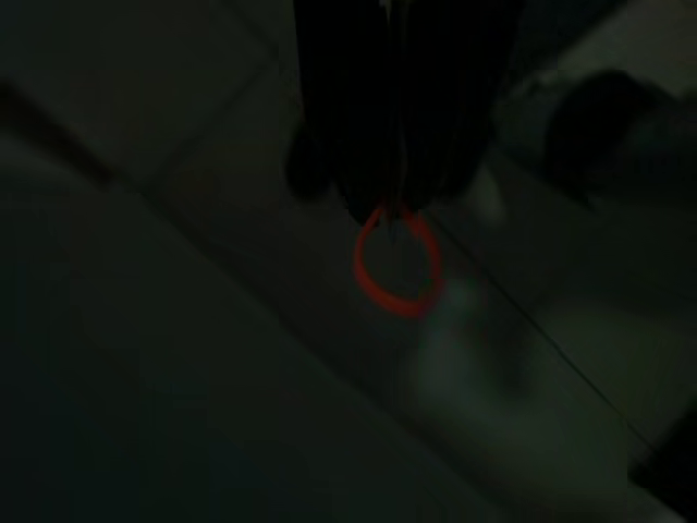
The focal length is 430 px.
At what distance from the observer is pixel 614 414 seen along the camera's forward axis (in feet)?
2.482

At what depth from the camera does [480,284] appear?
65.4 centimetres

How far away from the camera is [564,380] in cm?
71.7

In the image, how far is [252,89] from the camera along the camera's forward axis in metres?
0.570

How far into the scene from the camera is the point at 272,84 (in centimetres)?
57.5

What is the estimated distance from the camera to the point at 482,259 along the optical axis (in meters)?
0.649
